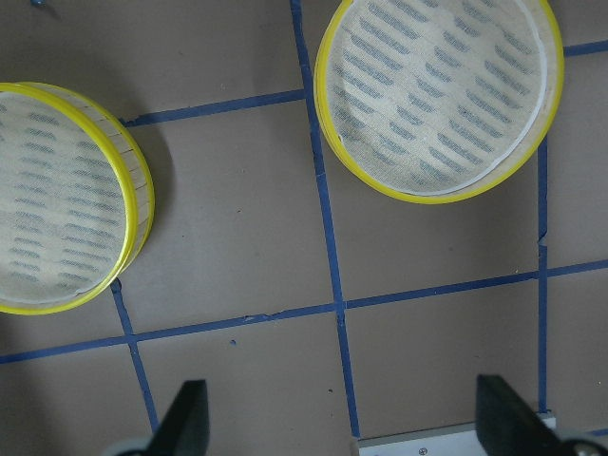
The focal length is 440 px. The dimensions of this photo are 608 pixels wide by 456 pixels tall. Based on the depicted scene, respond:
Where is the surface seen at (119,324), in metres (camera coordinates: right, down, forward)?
(-0.215, 0.111, 0.508)

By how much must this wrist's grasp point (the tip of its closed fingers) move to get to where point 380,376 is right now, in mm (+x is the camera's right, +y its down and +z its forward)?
(79, 123, 377)

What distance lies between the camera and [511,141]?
17.39 inches

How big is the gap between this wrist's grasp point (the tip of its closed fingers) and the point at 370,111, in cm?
32.5

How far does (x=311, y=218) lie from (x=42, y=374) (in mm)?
371

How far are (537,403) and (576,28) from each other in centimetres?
43.7

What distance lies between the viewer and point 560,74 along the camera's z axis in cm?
40.6

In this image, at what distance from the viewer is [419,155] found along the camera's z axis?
44.4 centimetres

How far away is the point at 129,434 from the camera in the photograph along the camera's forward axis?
0.549 metres

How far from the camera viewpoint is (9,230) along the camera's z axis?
44.4 cm

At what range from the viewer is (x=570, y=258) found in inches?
19.79

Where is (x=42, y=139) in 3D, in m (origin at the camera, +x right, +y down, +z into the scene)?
(-0.254, -0.086, 0.424)

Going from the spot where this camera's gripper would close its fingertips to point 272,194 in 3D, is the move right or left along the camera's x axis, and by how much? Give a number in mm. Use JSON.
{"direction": "left", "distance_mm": 48}

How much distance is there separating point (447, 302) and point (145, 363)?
0.362 meters

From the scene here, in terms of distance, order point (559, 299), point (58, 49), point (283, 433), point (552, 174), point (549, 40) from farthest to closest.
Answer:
point (283, 433), point (559, 299), point (552, 174), point (58, 49), point (549, 40)

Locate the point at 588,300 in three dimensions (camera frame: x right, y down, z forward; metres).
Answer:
(0.332, 0.085, 0.517)

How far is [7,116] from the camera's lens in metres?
0.413

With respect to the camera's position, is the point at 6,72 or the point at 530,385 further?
the point at 530,385

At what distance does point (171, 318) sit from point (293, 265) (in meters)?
0.154

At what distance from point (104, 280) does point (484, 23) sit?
1.427ft

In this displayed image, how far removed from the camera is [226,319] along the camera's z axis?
20.09 inches

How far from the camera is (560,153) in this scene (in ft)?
1.548

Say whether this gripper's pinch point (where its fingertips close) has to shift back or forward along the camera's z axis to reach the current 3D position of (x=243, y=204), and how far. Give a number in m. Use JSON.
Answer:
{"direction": "forward", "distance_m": 0.314}

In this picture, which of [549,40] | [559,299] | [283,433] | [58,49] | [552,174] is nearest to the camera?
[549,40]

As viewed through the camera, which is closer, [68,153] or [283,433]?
[68,153]

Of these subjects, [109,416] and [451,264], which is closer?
[451,264]

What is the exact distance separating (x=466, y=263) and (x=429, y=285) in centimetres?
4.8
